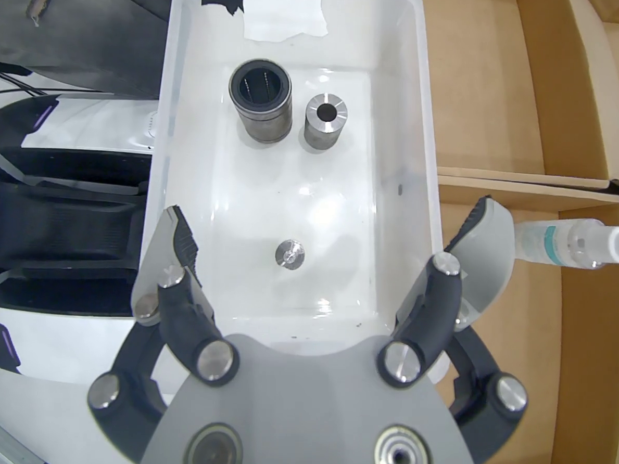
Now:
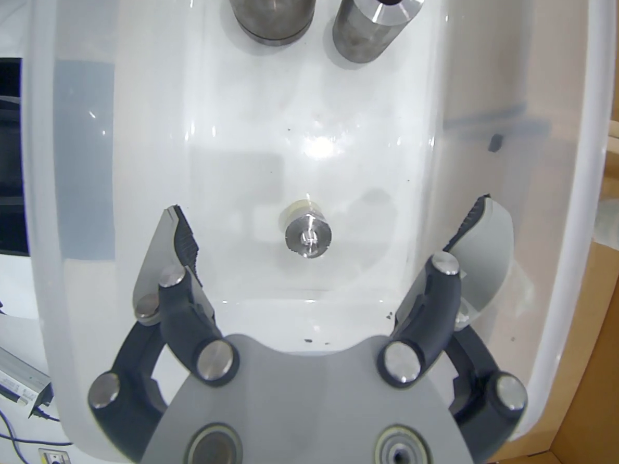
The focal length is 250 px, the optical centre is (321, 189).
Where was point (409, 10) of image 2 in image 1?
[340, 123]
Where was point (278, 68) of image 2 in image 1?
[271, 156]
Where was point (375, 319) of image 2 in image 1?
[348, 329]
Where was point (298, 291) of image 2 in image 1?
[288, 310]
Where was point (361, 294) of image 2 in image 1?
[337, 311]
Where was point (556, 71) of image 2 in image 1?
[414, 147]
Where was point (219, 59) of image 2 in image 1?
[235, 153]
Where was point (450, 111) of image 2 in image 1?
[382, 173]
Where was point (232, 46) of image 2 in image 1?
[243, 145]
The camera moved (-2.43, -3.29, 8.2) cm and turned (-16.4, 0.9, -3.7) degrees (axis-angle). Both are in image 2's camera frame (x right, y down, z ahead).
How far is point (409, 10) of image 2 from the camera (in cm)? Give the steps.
In image 1: (340, 123)
Lens distortion: too large to triangulate
Depth ≈ 11.7 cm
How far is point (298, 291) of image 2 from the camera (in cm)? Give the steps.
In image 1: (288, 310)
Lens distortion: small
Without the rotation = (288, 310) rotated by (16.4, -0.9, 3.7) degrees = (282, 228)
Shift in y = 228 - 291 = -63 px
Pixels from centre = 228 - 189 = 39 px
Depth = (focal length · move down - pixels from centre · move ahead) / shift = (250 · (-3.29) - 39 · 8.2) / (-63) = (-822.5 - 319.8) / (-63) = -1142.3 / (-63) = 18.1 cm
